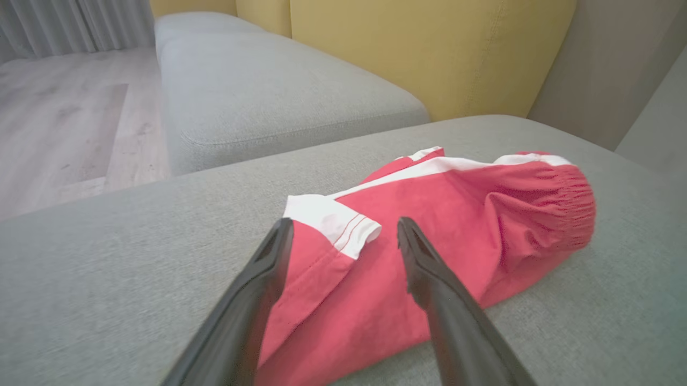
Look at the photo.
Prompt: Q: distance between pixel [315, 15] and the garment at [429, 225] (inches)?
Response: 47.3 inches

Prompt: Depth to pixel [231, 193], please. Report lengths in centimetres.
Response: 24.7 centimetres

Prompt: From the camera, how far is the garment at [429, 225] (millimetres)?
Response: 176 millimetres

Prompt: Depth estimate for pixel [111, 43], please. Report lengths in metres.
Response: 2.465 metres

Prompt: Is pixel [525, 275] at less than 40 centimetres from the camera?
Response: yes

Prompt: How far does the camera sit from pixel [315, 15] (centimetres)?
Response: 106.1 centimetres

